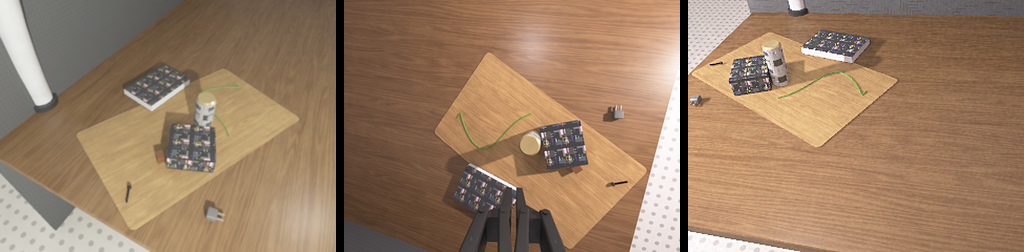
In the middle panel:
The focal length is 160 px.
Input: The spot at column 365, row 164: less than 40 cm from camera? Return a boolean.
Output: False
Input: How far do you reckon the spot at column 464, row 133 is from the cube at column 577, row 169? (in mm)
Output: 381 mm
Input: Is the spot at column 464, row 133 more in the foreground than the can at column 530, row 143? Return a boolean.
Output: False
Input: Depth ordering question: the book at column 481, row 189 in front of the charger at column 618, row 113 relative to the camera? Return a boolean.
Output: False
